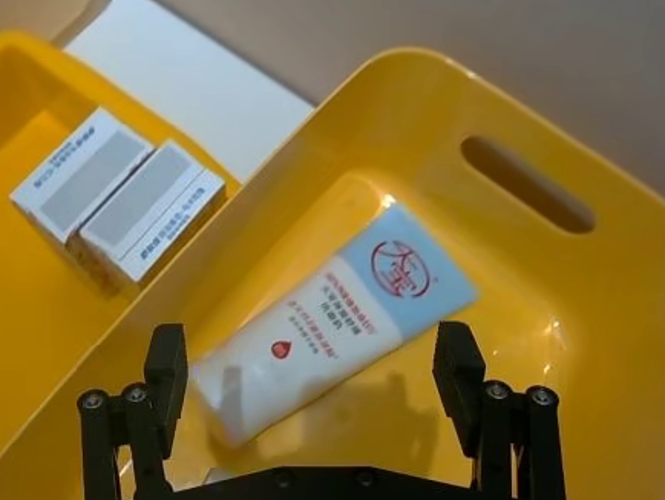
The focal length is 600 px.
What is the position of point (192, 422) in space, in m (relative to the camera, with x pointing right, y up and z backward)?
(-0.078, -0.095, -0.331)

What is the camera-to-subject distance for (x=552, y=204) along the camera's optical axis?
34.2 cm

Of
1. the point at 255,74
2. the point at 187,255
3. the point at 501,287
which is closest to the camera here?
the point at 187,255

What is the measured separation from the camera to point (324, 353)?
31.5 cm

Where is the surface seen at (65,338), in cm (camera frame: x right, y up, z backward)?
(-15.2, -5.0, -33.2)

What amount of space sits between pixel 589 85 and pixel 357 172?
15.0cm

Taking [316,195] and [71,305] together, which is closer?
[71,305]

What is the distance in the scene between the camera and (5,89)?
1.091 ft

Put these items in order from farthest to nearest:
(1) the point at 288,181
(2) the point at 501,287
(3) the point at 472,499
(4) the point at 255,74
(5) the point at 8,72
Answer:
(4) the point at 255,74 → (2) the point at 501,287 → (5) the point at 8,72 → (1) the point at 288,181 → (3) the point at 472,499

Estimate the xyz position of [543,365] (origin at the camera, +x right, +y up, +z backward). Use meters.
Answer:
(0.125, -0.069, -0.375)

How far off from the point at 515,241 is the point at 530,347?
0.07 m

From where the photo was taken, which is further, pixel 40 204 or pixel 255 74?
pixel 255 74

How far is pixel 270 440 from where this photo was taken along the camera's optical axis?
33.8 centimetres

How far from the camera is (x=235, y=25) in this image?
395 mm

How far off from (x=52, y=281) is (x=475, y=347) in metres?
0.27

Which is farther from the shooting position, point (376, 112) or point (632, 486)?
point (376, 112)

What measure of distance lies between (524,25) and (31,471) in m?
0.28

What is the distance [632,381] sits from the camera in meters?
0.31

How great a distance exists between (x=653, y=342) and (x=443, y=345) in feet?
0.63

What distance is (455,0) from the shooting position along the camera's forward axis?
0.925 feet

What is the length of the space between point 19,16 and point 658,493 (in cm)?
40.0

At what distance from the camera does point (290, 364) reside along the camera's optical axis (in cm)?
30.4

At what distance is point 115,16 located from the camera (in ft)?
1.37
